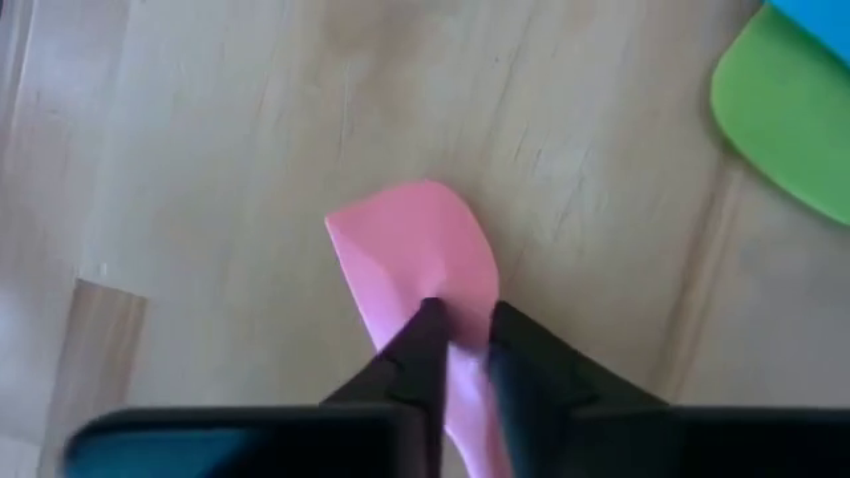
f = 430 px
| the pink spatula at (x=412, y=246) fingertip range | 0.024m |
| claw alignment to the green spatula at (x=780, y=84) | 0.062m right; 0.056m up |
